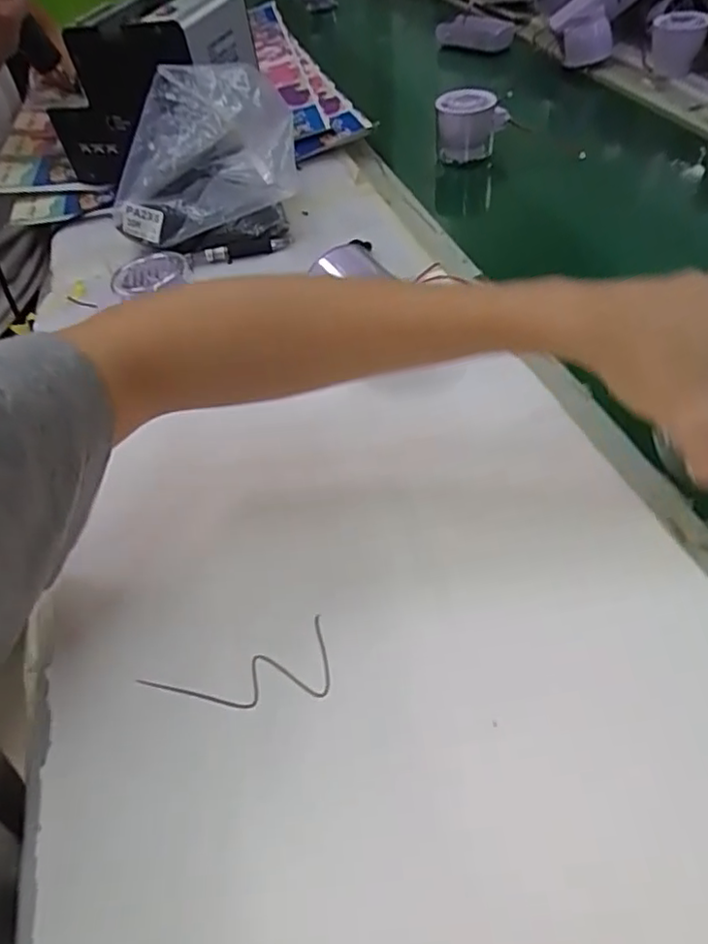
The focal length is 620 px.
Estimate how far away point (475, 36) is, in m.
0.888
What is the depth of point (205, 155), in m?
0.495
